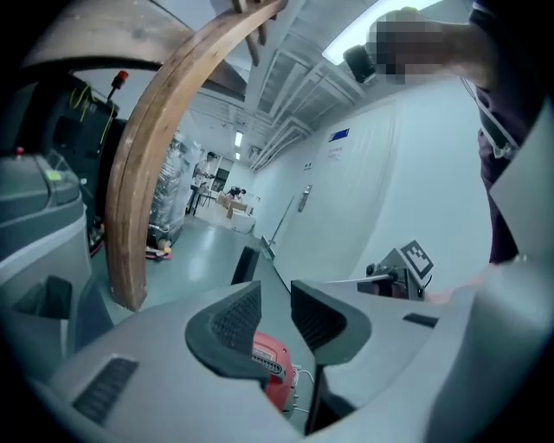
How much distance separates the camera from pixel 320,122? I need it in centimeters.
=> approximately 186.3 centimeters
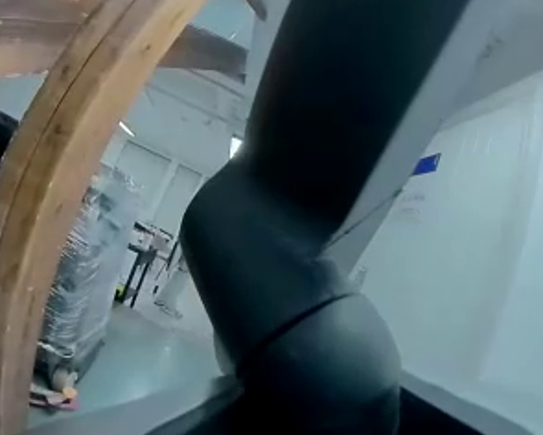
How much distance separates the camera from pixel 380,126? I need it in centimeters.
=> approximately 7.1 centimeters
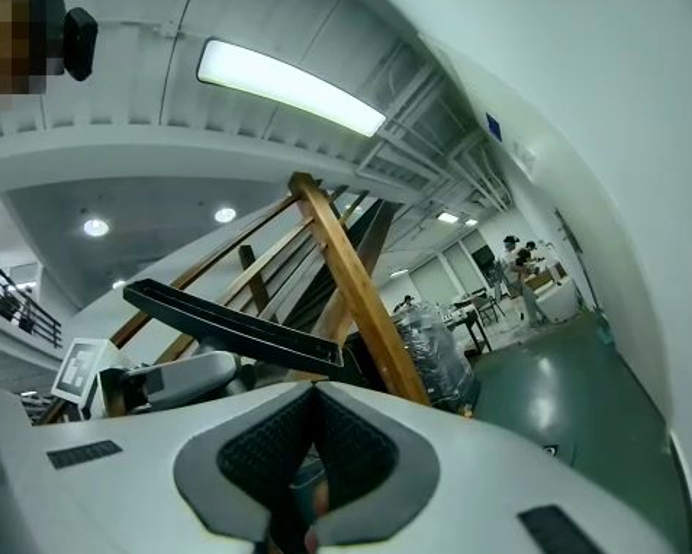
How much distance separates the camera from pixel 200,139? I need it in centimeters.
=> approximately 99.2 centimeters
